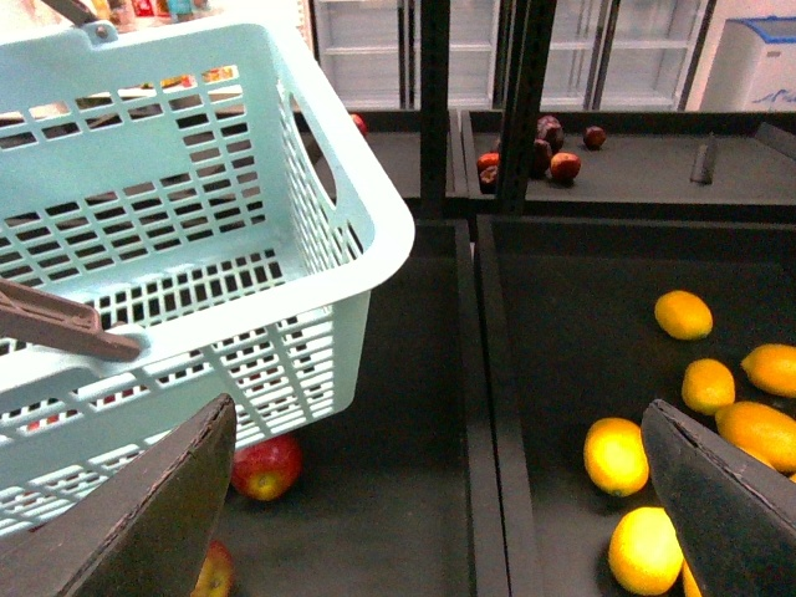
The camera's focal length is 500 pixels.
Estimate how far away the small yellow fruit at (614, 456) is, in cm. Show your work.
Real span ≈ 8.3 cm
Opposite edges: (606, 417), (623, 495)
Span in the image = √((623 − 606)² + (495 − 417)²) = 80 px
Depth = focal length × real span ÷ span in the image = 500 × 8.3 ÷ 80 = 51.9 cm
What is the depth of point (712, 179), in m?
1.146
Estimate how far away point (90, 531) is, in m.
0.064
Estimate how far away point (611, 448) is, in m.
0.510
